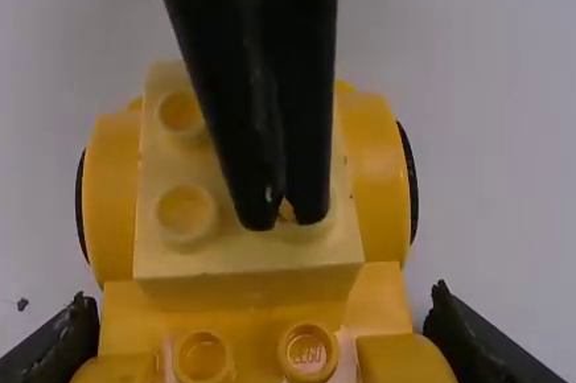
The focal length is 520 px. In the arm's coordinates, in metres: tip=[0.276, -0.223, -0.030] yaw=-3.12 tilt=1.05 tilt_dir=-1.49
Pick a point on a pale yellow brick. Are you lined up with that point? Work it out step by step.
Pale yellow brick: pixel (179, 255)
Where the gripper would land if it went straight down: (257, 326)
Error right in the picture ≈ -0.008 m
Error up in the picture ≈ 0.002 m
Picture right, in the arm's axes = (cos(yaw), sin(yaw)) = (cos(-3.12), sin(-3.12)) = (-1.000, -0.022)
Picture up, in the arm's axes = (-sin(yaw), cos(yaw)) = (0.022, -1.000)
Move = error right × picture right + error up × picture up = -0.008 × (-1.000, -0.022) + 0.002 × (0.022, -1.000) = (0.008, -0.002) m
New position = tip + move = (0.276, -0.223) + (0.008, -0.002) = (0.284, -0.225) m
Length of the move = √(0.008² + (-0.002)²) = 0.008 m
Lined up (within 0.02 m)? 0.008 < 0.02, so yes
